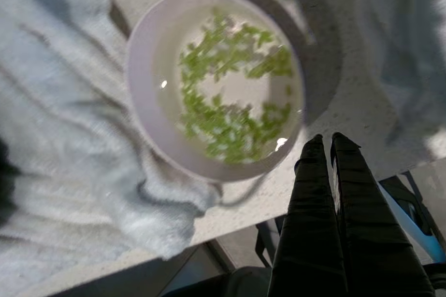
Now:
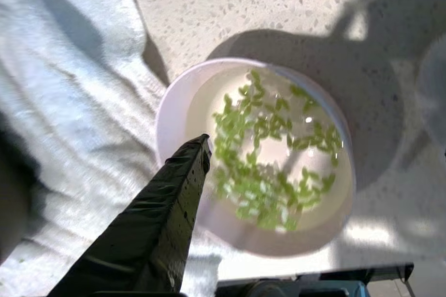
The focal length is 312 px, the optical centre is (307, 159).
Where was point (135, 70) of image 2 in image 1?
[102, 28]
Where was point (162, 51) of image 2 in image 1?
[127, 14]
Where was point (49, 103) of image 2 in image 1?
[19, 63]
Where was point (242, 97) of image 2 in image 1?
[203, 40]
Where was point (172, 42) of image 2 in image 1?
[136, 4]
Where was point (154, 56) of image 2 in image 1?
[121, 19]
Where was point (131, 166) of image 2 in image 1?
[104, 117]
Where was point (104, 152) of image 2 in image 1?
[76, 106]
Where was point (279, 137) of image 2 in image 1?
[238, 69]
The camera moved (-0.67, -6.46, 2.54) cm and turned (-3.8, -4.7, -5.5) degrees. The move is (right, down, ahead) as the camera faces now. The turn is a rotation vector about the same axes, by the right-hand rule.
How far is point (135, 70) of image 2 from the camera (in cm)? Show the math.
Same point in image 1: (102, 28)
Lens distortion: small
Without the rotation = (102, 28) rotated by (3.8, 4.7, 5.5) degrees = (145, -8)
Shift in y = -8 − 70 = -78 px
Pixels from centre = -8 − 159 = -167 px
Depth = (focal length × move down − pixels from centre × move ahead) ÷ shift = (312 × (-6.46) − (-167) × 2.54) ÷ (-78) = (-2015.52 − (-424.18)) ÷ (-78) = -1591.34 ÷ (-78) = 20.4 cm
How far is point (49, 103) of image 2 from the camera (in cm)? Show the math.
Same point in image 1: (19, 63)
Lens distortion: small
Without the rotation = (19, 63) rotated by (3.8, 4.7, 5.5) degrees = (68, 22)
Shift in y = 22 − 103 = -81 px
Pixels from centre = 22 − 159 = -137 px
Depth = (focal length × move down − pixels from centre × move ahead) ÷ shift = (312 × (-6.46) − (-137) × 2.54) ÷ (-81) = (-2015.52 − (-347.98)) ÷ (-81) = -1667.54 ÷ (-81) = 20.6 cm
